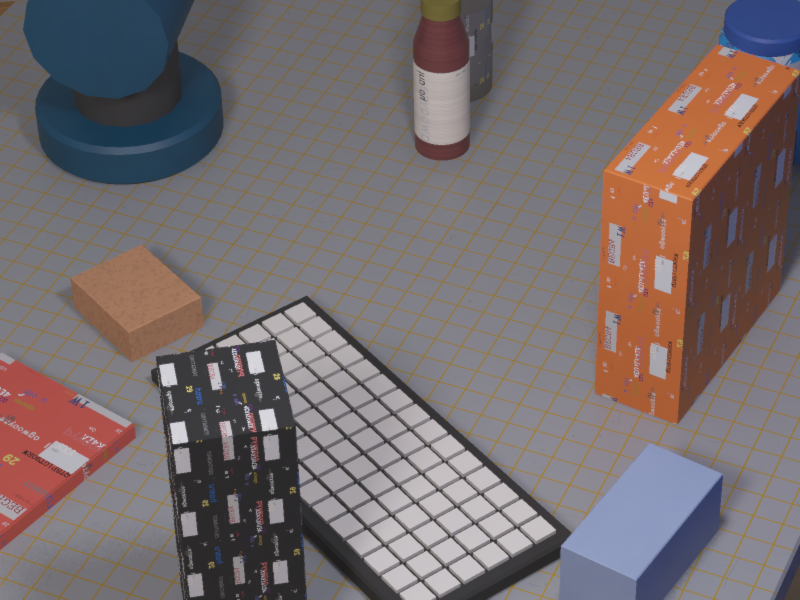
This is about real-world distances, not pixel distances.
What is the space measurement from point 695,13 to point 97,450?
685mm

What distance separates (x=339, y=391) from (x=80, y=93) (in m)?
0.358

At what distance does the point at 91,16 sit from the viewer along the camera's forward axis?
183.0 centimetres

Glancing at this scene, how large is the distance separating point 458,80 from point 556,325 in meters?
0.221

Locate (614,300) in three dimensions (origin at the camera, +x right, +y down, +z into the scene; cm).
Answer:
(14.1, 0.0, 166.4)

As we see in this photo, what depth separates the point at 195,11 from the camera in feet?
6.869

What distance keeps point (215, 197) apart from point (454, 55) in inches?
8.22

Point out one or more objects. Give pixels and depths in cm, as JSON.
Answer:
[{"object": "box", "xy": [137, 302], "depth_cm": 176.5}]

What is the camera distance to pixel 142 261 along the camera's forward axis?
1800mm

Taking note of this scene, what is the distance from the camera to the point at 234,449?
1422 mm

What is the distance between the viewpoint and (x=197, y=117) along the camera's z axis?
1.920 m

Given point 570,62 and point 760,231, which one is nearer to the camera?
point 760,231

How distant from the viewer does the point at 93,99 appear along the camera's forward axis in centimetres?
190.4

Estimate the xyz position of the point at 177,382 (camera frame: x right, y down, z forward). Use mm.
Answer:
(-127, 47, 1449)

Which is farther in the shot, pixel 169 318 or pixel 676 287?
pixel 169 318

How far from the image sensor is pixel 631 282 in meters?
1.646

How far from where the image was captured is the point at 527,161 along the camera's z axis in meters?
1.928

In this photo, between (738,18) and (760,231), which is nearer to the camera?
(760,231)
